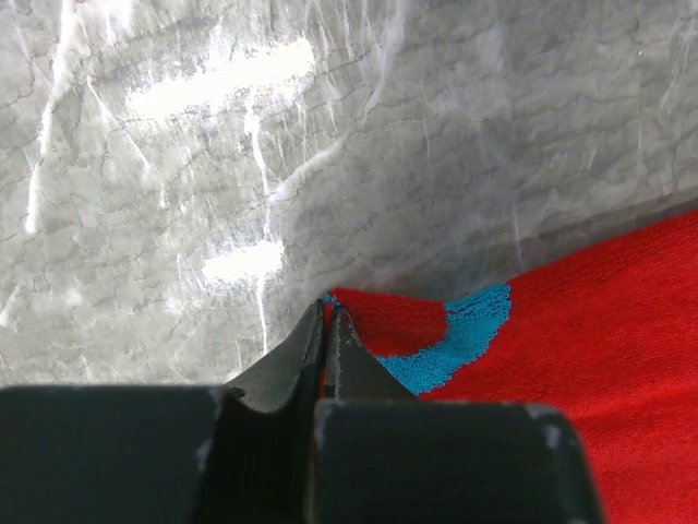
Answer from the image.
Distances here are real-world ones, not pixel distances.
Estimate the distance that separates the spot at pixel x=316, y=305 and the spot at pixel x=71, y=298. 9.0 cm
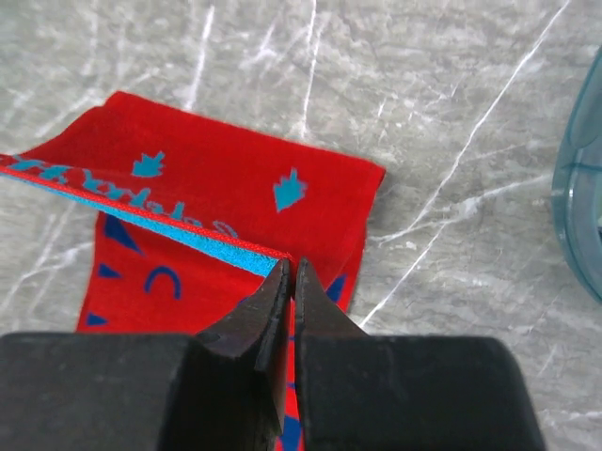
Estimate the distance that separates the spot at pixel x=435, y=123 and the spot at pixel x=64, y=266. 38.3 cm
